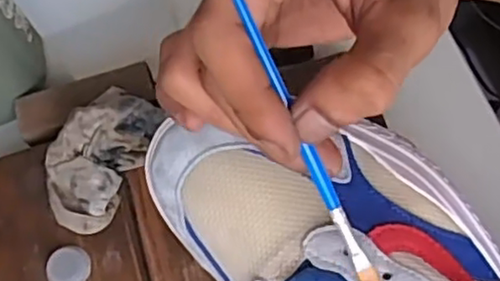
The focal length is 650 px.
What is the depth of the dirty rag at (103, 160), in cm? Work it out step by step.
Endpoints: (130, 94), (58, 224)
Actual size: about 9.6 cm
Size in the image = sqrt((130 - 58)^2 + (224 - 94)^2) = 149 px
Depth = focal length * actual size / size in the image = 650 * 9.6 / 149 = 41.9 cm
